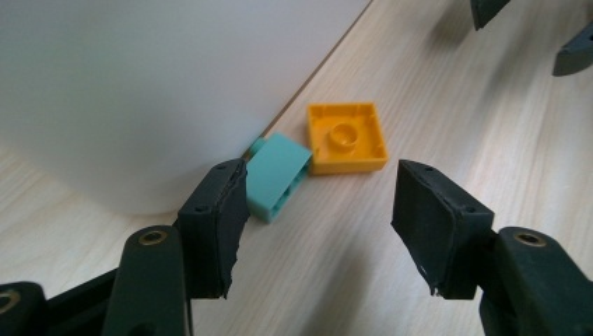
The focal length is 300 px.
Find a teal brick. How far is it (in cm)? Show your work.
Location: (280, 157)
Edges: (250, 161), (294, 191)
Apparent span = sqrt((294 - 250)**2 + (191 - 161)**2) = 53 px
Actual span ~ 2.3 cm
Depth = focal length * actual span / apparent span = 300 * 2.3 / 53 = 13.0 cm
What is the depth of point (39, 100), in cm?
6.0
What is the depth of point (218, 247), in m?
0.071
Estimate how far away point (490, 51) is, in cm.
18.7
